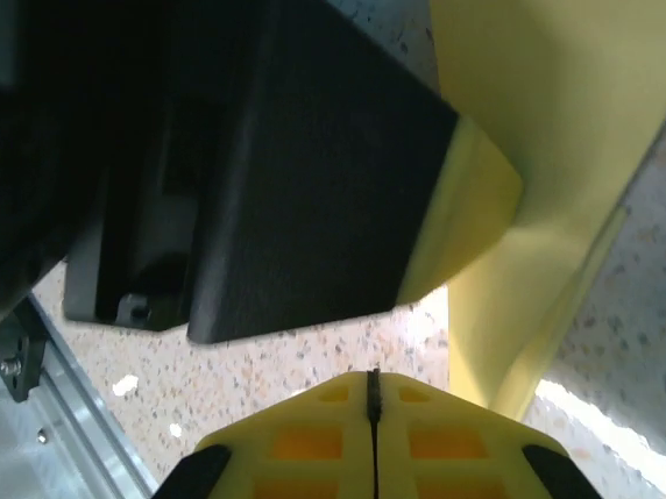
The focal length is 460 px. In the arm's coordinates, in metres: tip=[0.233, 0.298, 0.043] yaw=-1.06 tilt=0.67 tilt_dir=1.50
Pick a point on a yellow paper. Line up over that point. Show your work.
Yellow paper: at (567, 49)
Going straight down, the gripper lands at: (447, 344)
Offset right in the picture ≈ 0.028 m
Offset up in the picture ≈ 0.071 m
Picture right, in the arm's axes = (cos(yaw), sin(yaw)) = (cos(-1.06), sin(-1.06)) = (0.489, -0.872)
Picture up, in the arm's axes = (-sin(yaw), cos(yaw)) = (0.872, 0.489)
Move = offset right × picture right + offset up × picture up = 0.028 × (0.489, -0.872) + 0.071 × (0.872, 0.489) = (0.076, 0.010) m
New position = tip + move = (0.233, 0.298) + (0.076, 0.010) = (0.309, 0.308) m
Distance to move = √(0.076² + 0.010²) = 0.077 m
Already lined up (within 0.02 m)? 0.077 ≥ 0.02, so no
